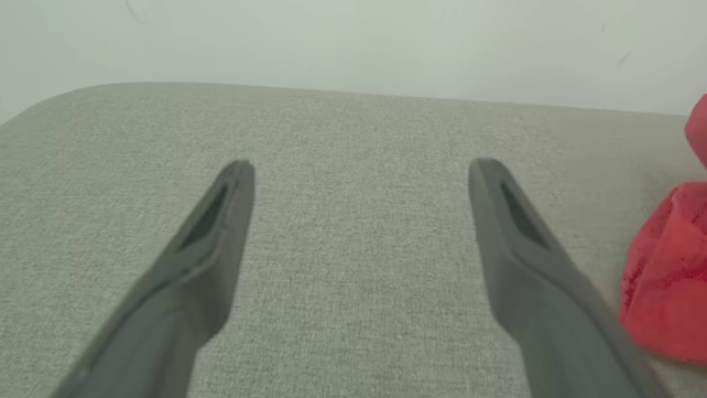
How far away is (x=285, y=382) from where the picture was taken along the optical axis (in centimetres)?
23.4

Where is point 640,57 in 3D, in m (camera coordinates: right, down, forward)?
(0.343, -0.168, 0.624)

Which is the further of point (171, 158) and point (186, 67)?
point (186, 67)

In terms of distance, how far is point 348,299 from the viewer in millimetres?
268

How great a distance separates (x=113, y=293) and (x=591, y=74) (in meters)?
0.583

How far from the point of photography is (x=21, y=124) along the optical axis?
0.434 m

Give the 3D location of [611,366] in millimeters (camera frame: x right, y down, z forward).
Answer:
(34, 22, 72)

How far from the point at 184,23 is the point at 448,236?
0.479 meters

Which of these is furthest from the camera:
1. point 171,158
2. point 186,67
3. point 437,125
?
point 186,67

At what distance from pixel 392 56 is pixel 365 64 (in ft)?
0.114

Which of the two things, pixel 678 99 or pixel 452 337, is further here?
pixel 678 99

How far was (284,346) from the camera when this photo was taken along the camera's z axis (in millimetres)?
247

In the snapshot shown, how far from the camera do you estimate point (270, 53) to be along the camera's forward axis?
648 mm

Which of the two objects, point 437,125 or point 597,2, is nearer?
point 437,125

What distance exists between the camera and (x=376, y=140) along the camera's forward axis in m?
0.399

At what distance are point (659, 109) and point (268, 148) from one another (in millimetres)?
522

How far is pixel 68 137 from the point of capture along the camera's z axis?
40.9cm

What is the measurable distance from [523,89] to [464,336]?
1.549 feet

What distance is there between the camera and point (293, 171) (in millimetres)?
357

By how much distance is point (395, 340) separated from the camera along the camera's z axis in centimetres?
25.1

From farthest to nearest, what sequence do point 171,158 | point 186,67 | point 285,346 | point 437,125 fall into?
point 186,67 > point 437,125 > point 171,158 > point 285,346

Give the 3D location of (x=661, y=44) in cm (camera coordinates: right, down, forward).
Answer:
(36.3, -18.2, 61.4)

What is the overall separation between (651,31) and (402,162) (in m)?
0.428
